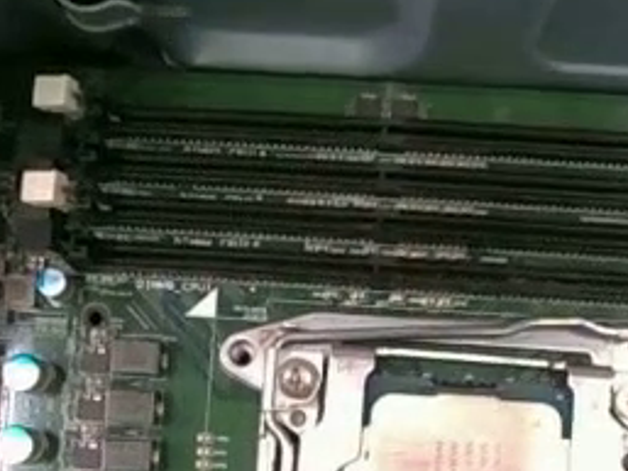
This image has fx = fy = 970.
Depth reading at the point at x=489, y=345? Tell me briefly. I'd estimate 20.5 cm.
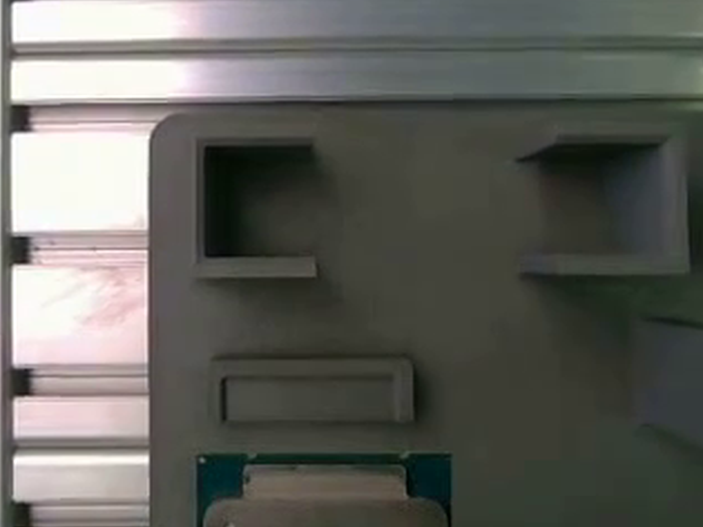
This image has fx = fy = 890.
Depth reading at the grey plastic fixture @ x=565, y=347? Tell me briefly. I'd estimate 26.6 cm.
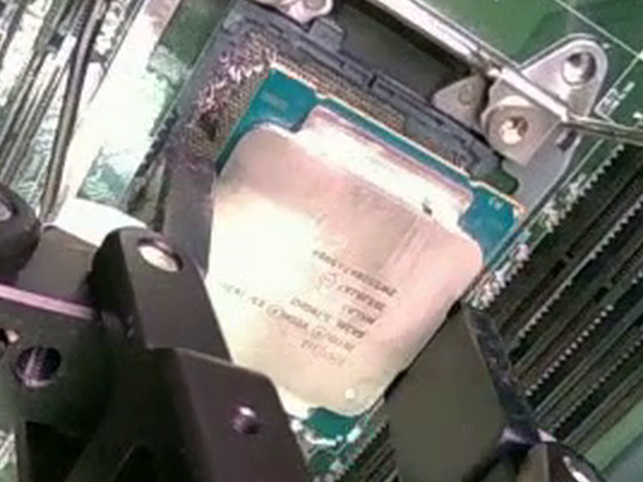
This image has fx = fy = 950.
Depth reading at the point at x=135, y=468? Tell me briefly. I'd estimate 8.9 cm.
